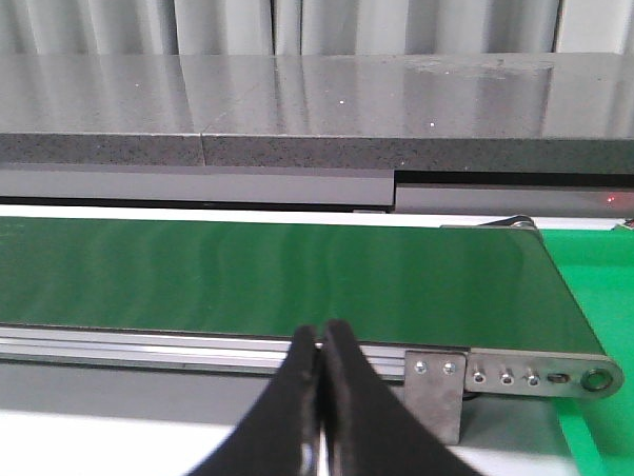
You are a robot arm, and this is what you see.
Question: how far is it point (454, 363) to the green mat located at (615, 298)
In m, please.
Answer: 0.234 m.

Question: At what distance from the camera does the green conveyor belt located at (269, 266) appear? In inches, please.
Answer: 14.7 in.

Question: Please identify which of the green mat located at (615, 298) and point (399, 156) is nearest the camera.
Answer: The green mat located at (615, 298).

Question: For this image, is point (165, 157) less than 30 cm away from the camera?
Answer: No.

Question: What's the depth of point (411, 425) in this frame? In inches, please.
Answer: 2.9 in.

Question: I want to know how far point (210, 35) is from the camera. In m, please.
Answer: 1.186 m.

